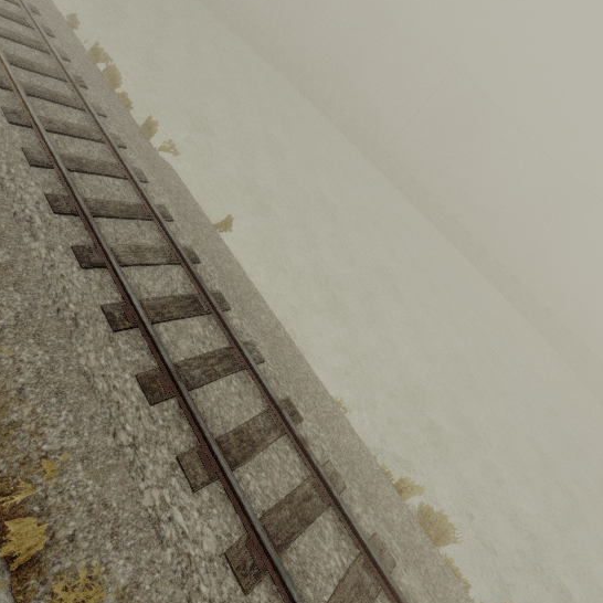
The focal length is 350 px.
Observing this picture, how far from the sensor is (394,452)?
9660mm

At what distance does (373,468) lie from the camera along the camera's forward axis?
7491 mm

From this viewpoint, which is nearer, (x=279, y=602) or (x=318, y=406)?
(x=279, y=602)

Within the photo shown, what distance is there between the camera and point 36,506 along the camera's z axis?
4.31m

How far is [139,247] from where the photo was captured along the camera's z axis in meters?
7.45

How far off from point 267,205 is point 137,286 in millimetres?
9687

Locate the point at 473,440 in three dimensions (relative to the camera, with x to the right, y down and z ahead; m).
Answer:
(6.00, 4.81, 12.24)

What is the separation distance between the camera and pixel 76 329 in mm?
5711

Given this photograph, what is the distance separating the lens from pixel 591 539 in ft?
39.5

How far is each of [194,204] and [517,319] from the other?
2720 centimetres

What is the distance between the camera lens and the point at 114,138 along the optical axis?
9.54 metres

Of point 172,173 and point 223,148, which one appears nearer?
point 172,173

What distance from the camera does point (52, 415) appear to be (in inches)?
191

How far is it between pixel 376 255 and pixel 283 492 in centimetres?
1505

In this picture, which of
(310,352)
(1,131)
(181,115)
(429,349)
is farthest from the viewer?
(181,115)

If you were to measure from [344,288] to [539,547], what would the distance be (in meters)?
10.2

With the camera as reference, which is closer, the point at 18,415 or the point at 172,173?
the point at 18,415

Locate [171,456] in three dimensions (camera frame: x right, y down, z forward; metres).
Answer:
(-1.85, 2.22, 5.20)

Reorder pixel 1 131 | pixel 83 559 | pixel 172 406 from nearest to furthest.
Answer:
pixel 83 559 < pixel 172 406 < pixel 1 131

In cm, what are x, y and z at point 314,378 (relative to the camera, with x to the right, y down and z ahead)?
(31, 177, 826)
